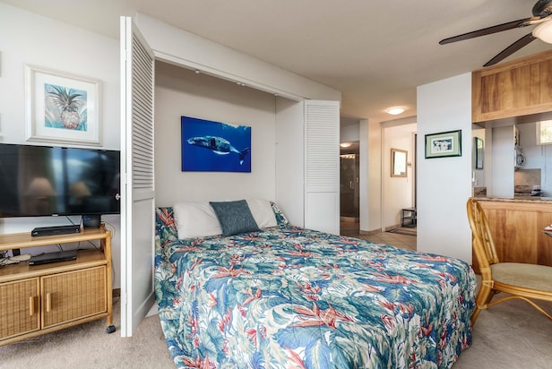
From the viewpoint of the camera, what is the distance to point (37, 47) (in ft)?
7.05

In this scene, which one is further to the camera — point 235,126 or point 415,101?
point 415,101

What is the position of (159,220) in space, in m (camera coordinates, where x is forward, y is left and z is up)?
(2.50, 1.14, -0.35)

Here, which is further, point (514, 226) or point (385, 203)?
point (385, 203)

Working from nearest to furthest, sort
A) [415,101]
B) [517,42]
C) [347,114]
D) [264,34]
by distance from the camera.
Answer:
[517,42] < [264,34] < [415,101] < [347,114]

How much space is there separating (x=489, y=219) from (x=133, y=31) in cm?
412

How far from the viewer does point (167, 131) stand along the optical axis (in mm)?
2801

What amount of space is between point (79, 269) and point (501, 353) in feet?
9.69

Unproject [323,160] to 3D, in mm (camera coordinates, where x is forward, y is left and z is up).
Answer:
(3510, -645, 321)

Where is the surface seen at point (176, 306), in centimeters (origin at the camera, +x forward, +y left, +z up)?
(189, 73, -89)

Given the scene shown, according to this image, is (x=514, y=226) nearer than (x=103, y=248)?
No

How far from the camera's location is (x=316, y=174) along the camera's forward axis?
3.47 m

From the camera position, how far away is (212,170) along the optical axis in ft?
10.3

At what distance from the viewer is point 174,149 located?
2862 millimetres

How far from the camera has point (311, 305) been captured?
1.12m

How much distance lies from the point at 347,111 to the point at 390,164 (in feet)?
6.24

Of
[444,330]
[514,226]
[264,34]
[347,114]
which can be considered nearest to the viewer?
[444,330]

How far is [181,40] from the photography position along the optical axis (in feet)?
7.86

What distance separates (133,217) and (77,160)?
813mm

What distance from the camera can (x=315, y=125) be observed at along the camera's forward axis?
3483 mm

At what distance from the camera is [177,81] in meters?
2.87

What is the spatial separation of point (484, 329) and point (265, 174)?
275 centimetres

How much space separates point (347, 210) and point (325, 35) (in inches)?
195
